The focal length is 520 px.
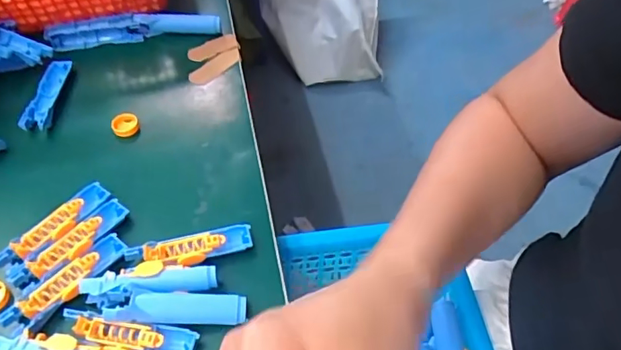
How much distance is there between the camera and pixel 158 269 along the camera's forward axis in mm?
300

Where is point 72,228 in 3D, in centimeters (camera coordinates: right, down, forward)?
(-15.0, 3.4, 32.4)

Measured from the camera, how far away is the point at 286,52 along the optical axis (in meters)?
1.465

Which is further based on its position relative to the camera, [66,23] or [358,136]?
[358,136]

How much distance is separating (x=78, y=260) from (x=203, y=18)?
0.244 meters

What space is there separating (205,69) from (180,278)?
205 mm

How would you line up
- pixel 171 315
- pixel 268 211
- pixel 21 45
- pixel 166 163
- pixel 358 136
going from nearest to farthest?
pixel 171 315, pixel 268 211, pixel 166 163, pixel 21 45, pixel 358 136

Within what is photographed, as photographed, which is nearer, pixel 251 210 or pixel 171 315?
pixel 171 315

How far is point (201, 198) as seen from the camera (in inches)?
14.14

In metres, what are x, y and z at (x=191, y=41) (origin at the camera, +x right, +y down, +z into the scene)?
(-0.109, -0.123, 0.475)

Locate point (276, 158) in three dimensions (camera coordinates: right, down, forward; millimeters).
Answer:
(-85, -41, 1302)

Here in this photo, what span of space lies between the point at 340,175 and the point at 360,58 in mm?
425

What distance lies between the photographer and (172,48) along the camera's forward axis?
0.477 meters

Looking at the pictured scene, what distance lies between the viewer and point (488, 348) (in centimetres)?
34.1

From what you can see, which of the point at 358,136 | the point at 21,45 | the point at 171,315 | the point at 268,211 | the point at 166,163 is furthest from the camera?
the point at 358,136

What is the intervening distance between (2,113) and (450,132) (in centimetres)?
34.4

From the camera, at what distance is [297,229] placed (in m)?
1.216

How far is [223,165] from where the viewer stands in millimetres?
365

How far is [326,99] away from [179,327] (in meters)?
1.244

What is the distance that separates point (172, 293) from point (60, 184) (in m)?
0.145

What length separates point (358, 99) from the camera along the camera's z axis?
1496 millimetres

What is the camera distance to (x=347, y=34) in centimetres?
156.3

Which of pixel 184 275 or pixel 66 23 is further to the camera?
pixel 66 23
